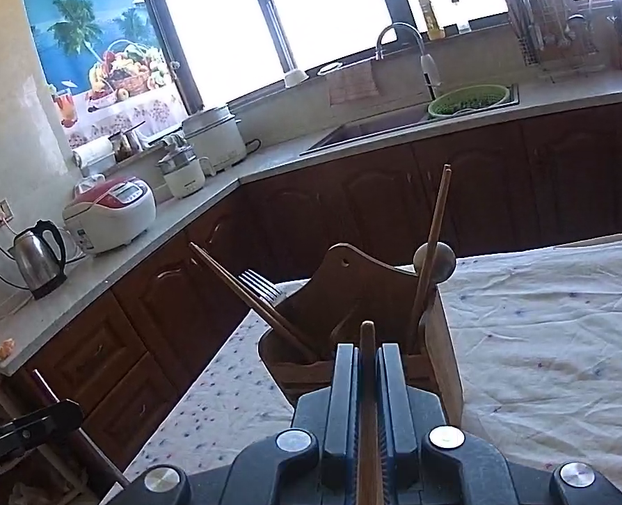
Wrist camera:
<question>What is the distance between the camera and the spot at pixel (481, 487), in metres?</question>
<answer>0.060 m from the camera.</answer>
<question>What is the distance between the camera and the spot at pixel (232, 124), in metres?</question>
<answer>1.992 m from the camera.</answer>
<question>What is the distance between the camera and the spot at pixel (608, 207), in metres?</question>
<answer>1.108 m from the camera.</answer>
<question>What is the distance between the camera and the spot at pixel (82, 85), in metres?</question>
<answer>1.775 m from the camera.</answer>
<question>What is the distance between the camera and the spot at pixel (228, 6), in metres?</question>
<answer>2.078 m from the camera.</answer>
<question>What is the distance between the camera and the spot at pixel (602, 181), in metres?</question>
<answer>1.081 m from the camera.</answer>
